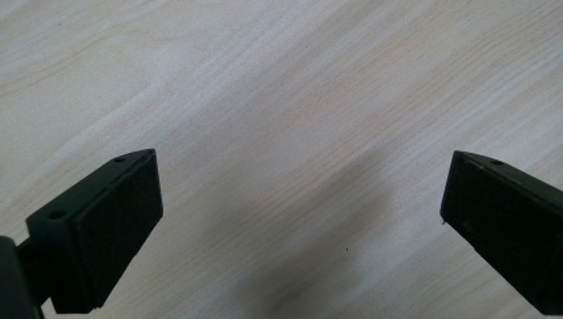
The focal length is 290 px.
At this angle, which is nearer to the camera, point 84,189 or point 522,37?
point 84,189

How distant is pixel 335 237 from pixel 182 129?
80 mm

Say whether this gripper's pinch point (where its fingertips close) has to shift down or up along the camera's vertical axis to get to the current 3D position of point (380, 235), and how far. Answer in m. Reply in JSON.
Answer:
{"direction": "down", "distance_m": 0.030}

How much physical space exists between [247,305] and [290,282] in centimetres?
2.0

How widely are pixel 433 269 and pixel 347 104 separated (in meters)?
0.079

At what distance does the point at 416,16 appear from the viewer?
0.126 meters

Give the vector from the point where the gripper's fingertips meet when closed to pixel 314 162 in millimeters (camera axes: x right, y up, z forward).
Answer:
(4, 1, 12)

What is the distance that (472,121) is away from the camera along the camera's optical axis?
4.88 inches

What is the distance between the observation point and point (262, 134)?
12.4cm

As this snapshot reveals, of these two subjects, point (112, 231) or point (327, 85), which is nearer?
point (112, 231)

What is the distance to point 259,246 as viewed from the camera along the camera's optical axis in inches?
4.80

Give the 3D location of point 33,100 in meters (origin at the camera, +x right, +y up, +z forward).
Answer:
(-0.108, 0.026, 0.124)

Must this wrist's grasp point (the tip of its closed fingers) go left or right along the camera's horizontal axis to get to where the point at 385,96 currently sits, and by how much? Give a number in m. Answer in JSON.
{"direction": "right", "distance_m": 0.035}

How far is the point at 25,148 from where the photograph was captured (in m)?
0.124

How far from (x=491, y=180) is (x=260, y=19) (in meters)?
0.106

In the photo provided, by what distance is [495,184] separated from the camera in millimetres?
64

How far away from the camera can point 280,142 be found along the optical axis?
4.87 inches

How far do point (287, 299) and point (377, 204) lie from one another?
0.182 feet

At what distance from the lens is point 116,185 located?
0.226 feet

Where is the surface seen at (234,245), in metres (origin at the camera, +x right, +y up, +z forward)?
(-0.020, -0.036, 0.122)

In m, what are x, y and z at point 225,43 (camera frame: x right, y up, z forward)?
(-0.025, 0.051, 0.125)

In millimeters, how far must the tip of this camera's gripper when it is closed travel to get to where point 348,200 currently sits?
26

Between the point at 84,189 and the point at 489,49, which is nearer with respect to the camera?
the point at 84,189

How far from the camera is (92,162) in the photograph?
0.123 metres

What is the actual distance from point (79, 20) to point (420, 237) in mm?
175
